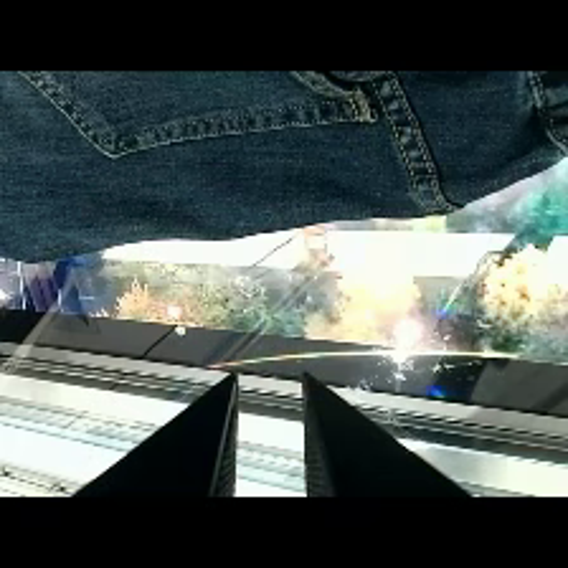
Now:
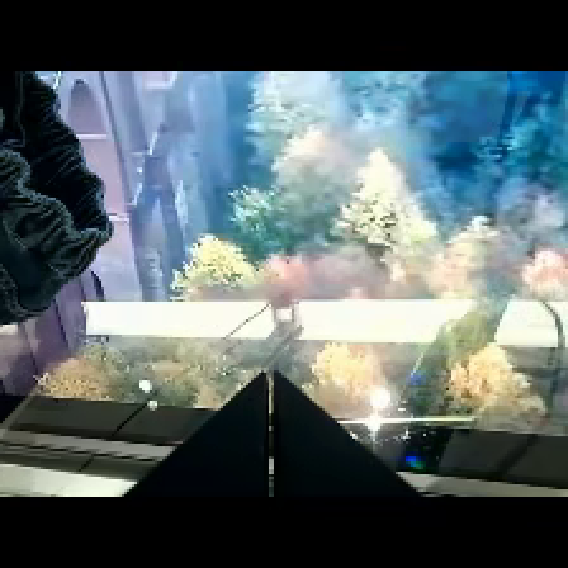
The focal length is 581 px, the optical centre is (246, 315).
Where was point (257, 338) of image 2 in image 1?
[286, 267]
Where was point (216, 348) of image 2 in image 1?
[244, 275]
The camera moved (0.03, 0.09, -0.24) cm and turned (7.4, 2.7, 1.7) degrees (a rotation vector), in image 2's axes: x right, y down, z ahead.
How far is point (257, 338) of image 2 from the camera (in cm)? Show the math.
Match in image 1: (286, 267)
Lens distortion: small
Without the rotation = (286, 267) rotated by (-7.4, -2.7, -1.7) degrees = (258, 341)
Parallax in y = 341 − 338 = 3 px, too small to triangulate
Estimated depth ≈ 34.8 cm
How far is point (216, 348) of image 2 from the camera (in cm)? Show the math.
Match in image 1: (244, 275)
Lens distortion: small
Without the rotation = (244, 275) rotated by (-7.4, -2.7, -1.7) degrees = (216, 351)
Parallax in y = 351 − 348 = 3 px, too small to triangulate
Estimated depth ≈ 36.4 cm
